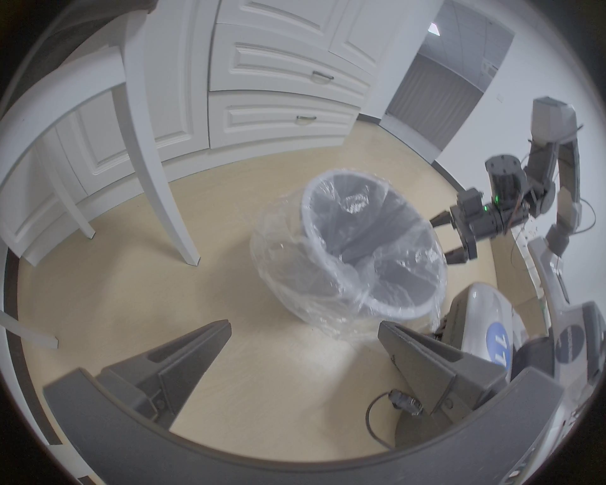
Please tell me the depth of the surface at (323, 278) as seen from the camera. [millimeters] A rough figure will do. Reply in plain English.
Answer: 154 mm from the camera.
Distance of the surface at (242, 107) relative to the surface at (323, 278) (millimeters)? A rough figure will do. Reply in plain English.
Answer: 551 mm or so.
Work out how far the surface at (304, 343) is from the camera's viewpoint. [millimeters] A rough figure will do. Reply in plain English.
Answer: The surface at (304, 343) sits about 309 mm away.
